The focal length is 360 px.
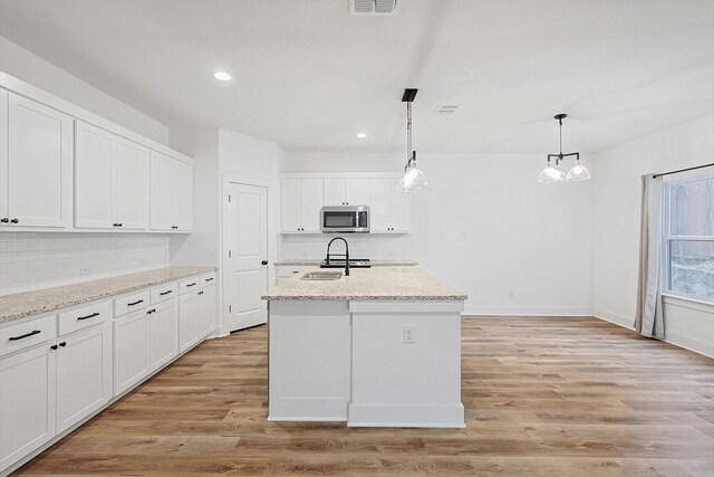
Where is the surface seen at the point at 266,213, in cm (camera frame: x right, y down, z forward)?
(-133, -36, 521)

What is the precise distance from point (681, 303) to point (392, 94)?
13.9ft

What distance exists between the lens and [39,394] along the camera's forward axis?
6.68 ft

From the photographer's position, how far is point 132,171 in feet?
11.1

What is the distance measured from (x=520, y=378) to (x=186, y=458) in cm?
277

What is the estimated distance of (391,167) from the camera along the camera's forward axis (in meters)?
5.90

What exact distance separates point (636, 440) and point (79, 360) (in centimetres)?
365

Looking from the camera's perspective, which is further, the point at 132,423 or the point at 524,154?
the point at 524,154

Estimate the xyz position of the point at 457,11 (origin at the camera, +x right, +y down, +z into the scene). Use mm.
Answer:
(602, -1350, 2125)

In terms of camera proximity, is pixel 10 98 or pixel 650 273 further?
pixel 650 273

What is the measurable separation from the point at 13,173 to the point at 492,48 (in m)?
3.25

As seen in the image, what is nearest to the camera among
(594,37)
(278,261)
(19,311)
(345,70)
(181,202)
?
(19,311)

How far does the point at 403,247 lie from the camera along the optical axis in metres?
5.88

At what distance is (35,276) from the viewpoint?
270 centimetres

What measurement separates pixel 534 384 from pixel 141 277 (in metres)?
3.82

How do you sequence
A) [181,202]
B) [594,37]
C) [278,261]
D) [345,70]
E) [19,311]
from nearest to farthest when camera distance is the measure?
[19,311] < [594,37] < [345,70] < [181,202] < [278,261]

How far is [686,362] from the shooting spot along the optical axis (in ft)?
12.1

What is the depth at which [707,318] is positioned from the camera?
12.9 feet

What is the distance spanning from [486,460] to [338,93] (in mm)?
3123

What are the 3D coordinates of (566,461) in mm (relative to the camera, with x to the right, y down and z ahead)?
(1228, 1309, 2092)

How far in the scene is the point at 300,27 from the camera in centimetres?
231

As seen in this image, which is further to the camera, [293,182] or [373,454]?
[293,182]

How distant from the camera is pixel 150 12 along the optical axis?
7.13 ft
